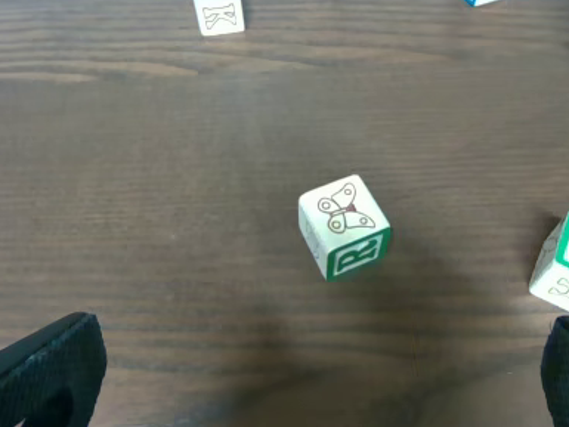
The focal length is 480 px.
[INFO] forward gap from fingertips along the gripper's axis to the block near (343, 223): 9.9 cm
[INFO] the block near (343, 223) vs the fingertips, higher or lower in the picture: higher
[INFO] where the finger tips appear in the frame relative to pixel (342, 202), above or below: below
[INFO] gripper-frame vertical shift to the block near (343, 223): down 3.5 cm
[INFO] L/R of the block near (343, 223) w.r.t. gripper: right
